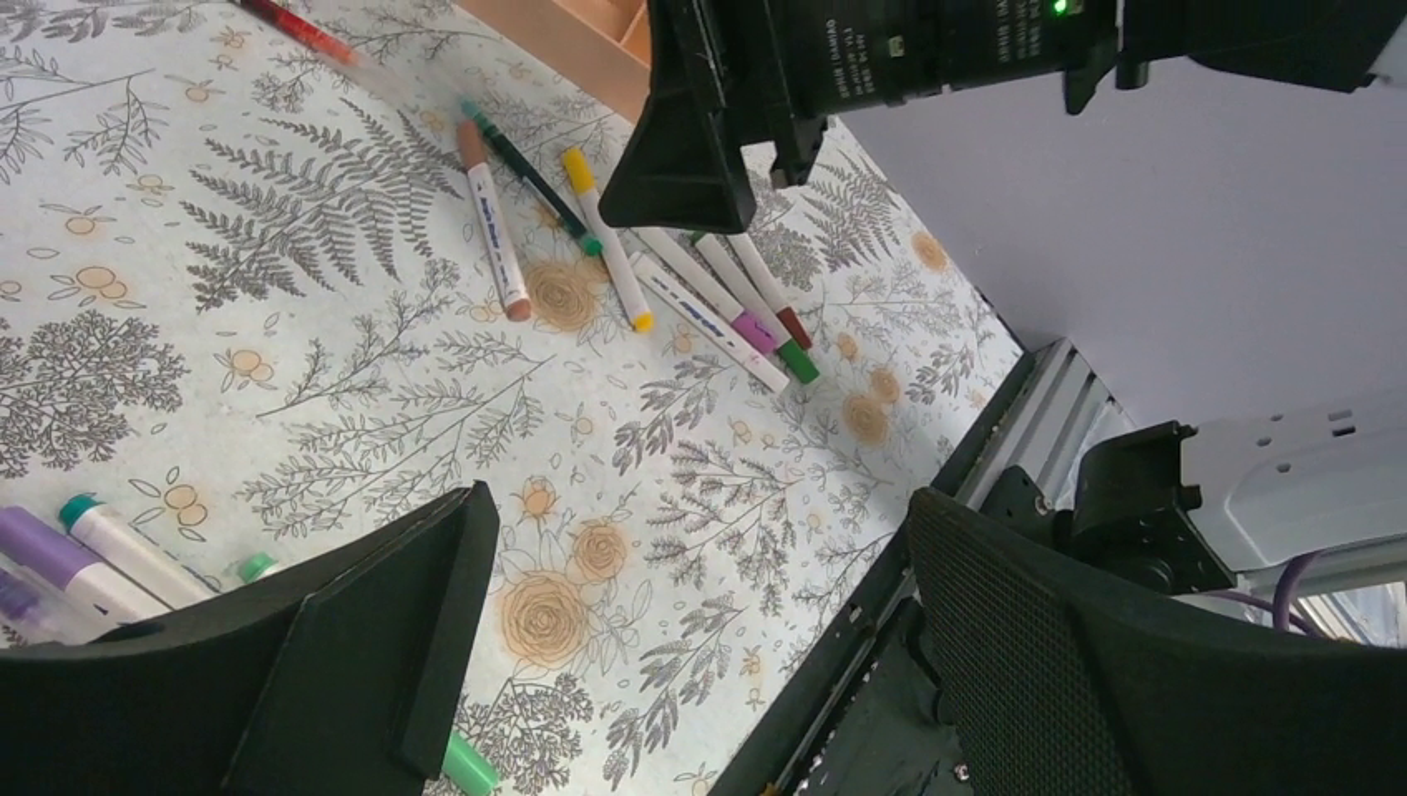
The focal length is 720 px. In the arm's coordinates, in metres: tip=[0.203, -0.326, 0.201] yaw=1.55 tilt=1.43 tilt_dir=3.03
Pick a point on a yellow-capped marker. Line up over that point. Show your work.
Yellow-capped marker: at (583, 183)
Spot straight below the gripper: (454, 654)
Gap right in the image: about 0.022 m
Gap up in the image: about 0.272 m
Image right, in the arm's axes = (cos(yaw), sin(yaw)) = (cos(1.55), sin(1.55)) = (0.021, 1.000)
Image up, in the arm's axes = (-sin(yaw), cos(yaw)) = (-1.000, 0.021)
Move = gap right * image right + gap up * image up = 0.022 * (0.021, 1.000) + 0.272 * (-1.000, 0.021) = (-0.272, 0.028) m
New position = tip + move = (0.203, -0.326) + (-0.272, 0.028) = (-0.069, -0.298) m
Length of the move = sqrt((-0.272)^2 + 0.028^2) = 0.273 m
Lined up before the move (within 0.02 m)? 0.273 >= 0.02, so no
